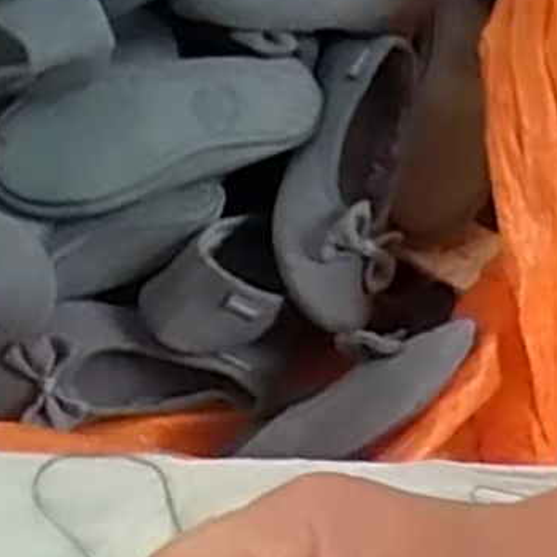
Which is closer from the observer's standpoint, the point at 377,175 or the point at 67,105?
the point at 67,105

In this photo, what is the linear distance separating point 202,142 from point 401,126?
0.174 m

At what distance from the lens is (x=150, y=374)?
2.825 feet

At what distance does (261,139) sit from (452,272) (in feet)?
0.636

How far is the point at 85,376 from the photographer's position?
0.859 m

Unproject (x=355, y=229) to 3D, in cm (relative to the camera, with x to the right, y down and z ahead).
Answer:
(5.4, -3.4, 81.4)

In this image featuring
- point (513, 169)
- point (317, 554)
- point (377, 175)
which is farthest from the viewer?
point (377, 175)

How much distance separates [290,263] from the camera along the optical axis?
83.1 cm

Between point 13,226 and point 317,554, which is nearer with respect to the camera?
point 317,554

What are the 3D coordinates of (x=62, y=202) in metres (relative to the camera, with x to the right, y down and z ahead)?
(-0.155, -0.054, 0.818)

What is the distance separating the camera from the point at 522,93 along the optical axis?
2.554 ft

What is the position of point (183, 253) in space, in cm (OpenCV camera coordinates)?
(-7.0, -1.8, 84.2)

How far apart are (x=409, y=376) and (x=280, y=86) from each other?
0.248m

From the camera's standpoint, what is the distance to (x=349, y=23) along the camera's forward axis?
900 mm

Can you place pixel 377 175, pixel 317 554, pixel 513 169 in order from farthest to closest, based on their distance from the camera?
1. pixel 377 175
2. pixel 513 169
3. pixel 317 554

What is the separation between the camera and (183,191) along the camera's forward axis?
848mm

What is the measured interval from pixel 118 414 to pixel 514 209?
1.059ft

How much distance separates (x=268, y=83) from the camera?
2.819 feet

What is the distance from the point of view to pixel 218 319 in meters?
0.816

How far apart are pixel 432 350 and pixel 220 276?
0.157m

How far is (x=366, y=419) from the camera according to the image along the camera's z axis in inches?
29.84

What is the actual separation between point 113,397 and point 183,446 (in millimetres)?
67
